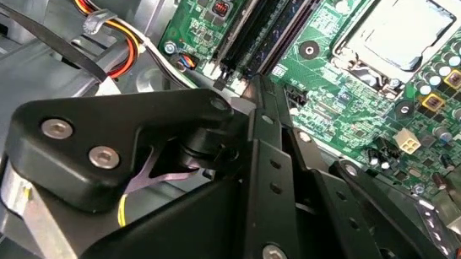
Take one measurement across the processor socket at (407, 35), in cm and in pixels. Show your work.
Actual size ≈ 4.9 cm
Edge pixels: (369, 2), (431, 57)
Size in the image = √((431 - 369)² + (57 - 2)²) = 83 px
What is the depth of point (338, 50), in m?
0.197
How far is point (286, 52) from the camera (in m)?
0.203
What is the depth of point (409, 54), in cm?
19.2
